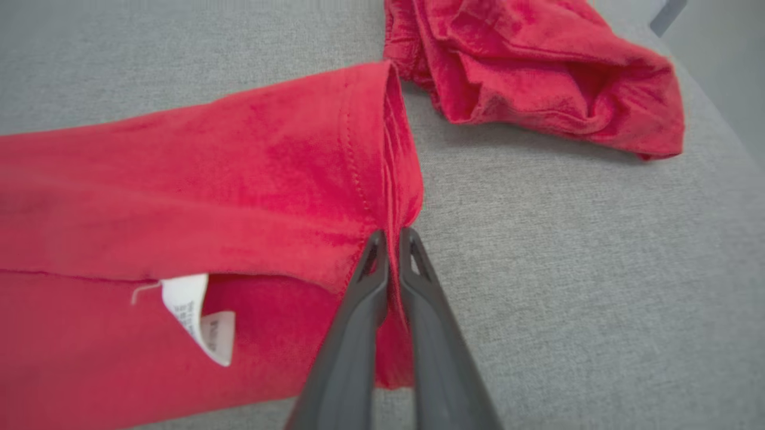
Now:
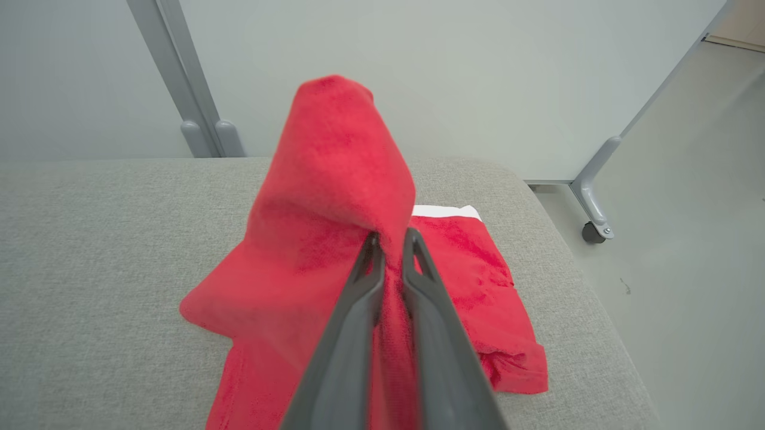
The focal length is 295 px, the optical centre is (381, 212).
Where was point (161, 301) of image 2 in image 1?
[140, 66]
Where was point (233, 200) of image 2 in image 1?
out of view
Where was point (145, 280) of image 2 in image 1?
[118, 48]
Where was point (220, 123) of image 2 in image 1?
out of view
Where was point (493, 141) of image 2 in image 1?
out of view
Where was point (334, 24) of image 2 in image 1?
out of view
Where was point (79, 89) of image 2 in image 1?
out of view
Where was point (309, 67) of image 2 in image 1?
out of view
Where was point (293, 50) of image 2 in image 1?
out of view
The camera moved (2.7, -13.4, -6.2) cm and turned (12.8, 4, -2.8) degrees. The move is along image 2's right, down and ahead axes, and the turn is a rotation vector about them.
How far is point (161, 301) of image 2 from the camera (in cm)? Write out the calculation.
Same point in image 1: (140, 66)
Lens distortion: too large to triangulate
Depth ≈ 24.4 cm
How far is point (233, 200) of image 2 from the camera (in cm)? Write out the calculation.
Same point in image 1: out of view, so can't triangulate
Depth ≈ 32.8 cm
